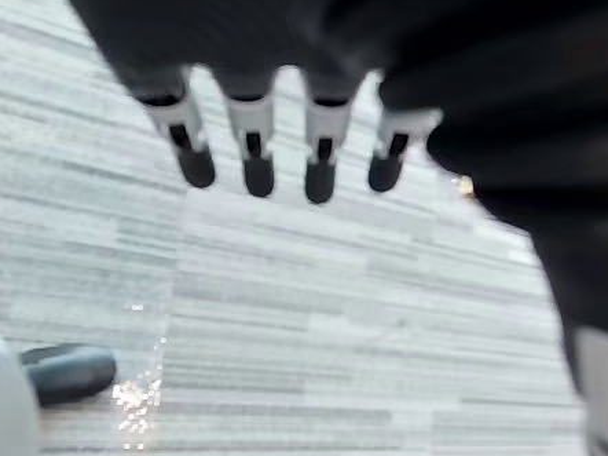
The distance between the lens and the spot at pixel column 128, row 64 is 18.5 centimeters.
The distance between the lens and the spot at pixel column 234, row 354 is 59.0 centimeters.
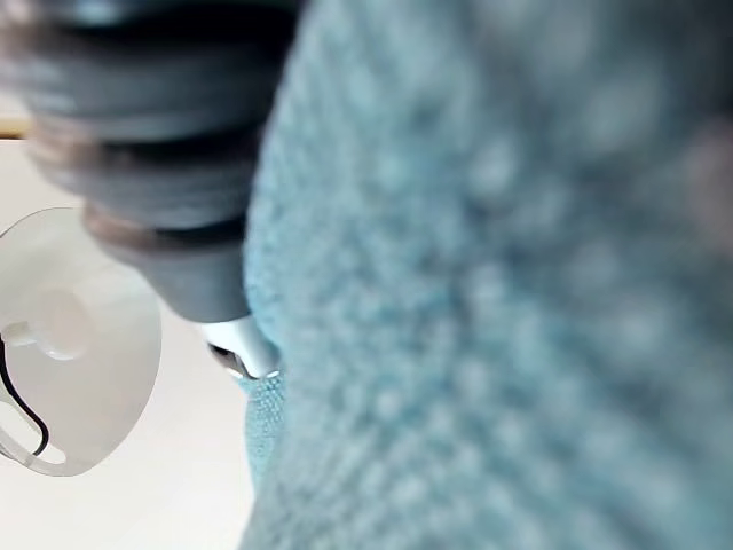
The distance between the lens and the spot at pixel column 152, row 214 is 7.1 centimeters.
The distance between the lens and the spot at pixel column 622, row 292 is 6.0 centimeters.
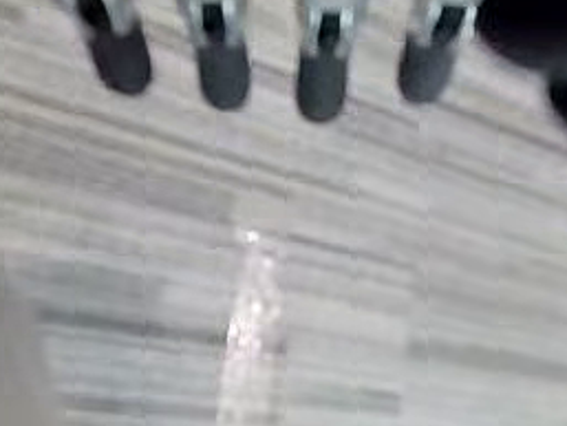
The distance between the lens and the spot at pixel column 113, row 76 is 22.0 centimeters.
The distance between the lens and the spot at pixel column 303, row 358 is 60.1 centimeters.
